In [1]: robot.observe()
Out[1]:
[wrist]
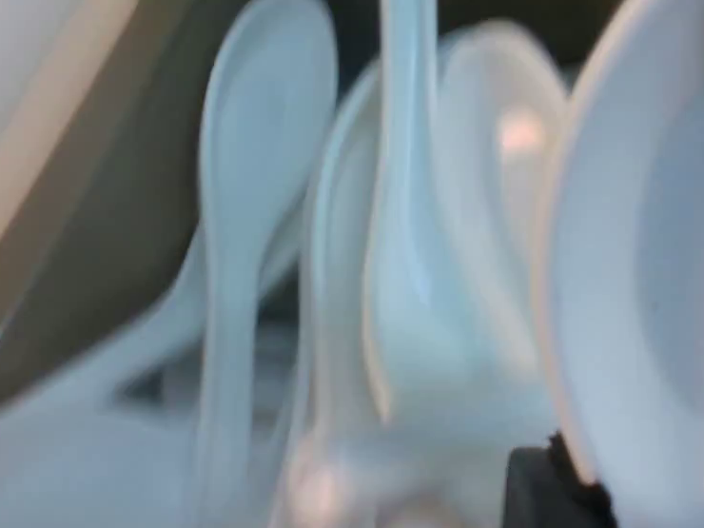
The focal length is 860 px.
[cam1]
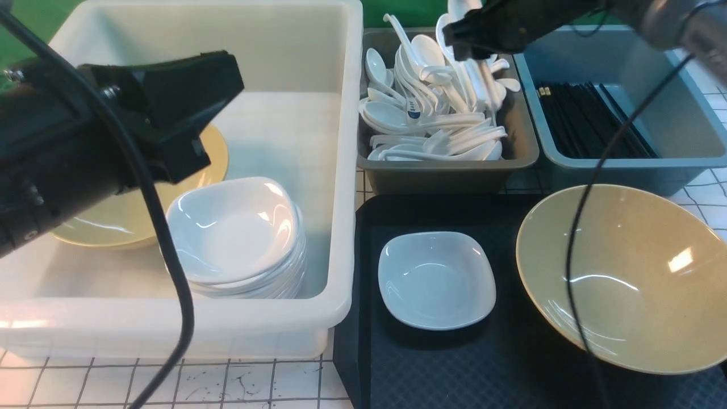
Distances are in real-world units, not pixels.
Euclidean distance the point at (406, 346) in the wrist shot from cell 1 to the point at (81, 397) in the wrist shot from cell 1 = 2.7 in
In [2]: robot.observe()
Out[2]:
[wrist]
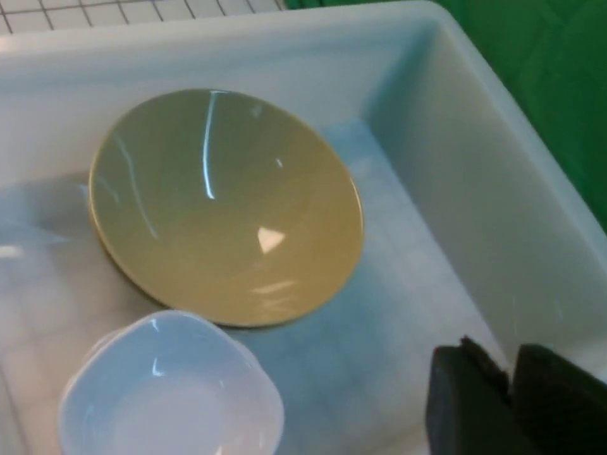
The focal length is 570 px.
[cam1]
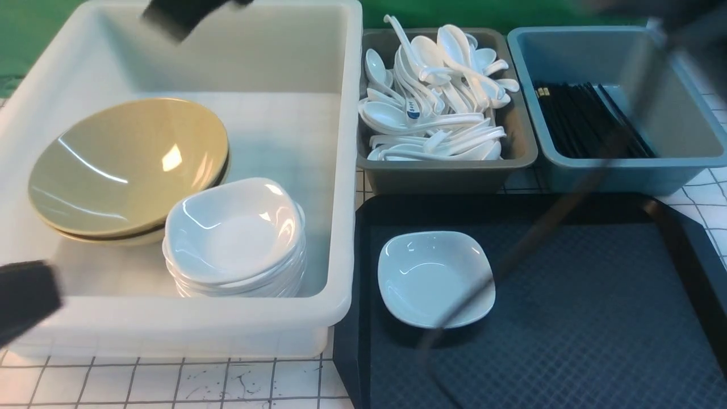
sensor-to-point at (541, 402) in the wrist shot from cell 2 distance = 4.4 in
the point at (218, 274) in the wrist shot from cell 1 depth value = 7.5 in
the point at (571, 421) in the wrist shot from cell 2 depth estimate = 4.1 in
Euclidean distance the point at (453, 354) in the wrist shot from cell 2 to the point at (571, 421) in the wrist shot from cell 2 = 0.9 in
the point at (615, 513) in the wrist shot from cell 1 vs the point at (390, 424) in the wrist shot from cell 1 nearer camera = the point at (615, 513) in the wrist shot from cell 1
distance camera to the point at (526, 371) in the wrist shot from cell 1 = 6.1 in
